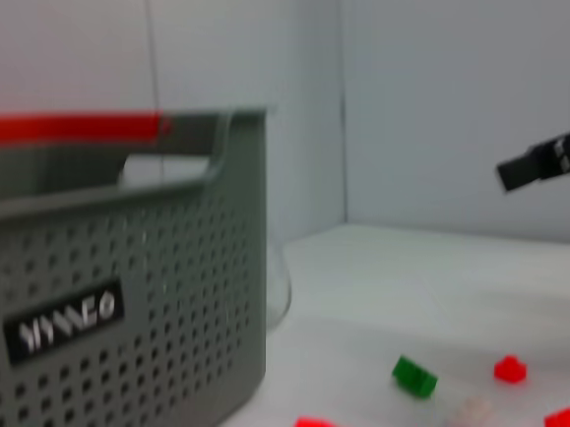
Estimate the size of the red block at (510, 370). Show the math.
Real span ≈ 1.8 cm
Endpoints: (510, 355), (510, 382)
Span in the image = 382 - 355 = 27 px
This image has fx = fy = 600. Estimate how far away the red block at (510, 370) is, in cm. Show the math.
Depth = focal length × real span / span in the image = 600 × 1.8 / 27 = 40.0 cm
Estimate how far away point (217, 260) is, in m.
0.345
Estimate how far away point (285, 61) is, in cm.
82.6
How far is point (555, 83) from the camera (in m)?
0.803
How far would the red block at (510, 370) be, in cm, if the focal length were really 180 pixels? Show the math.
Depth = focal length × real span / span in the image = 180 × 1.8 / 27 = 12.0 cm
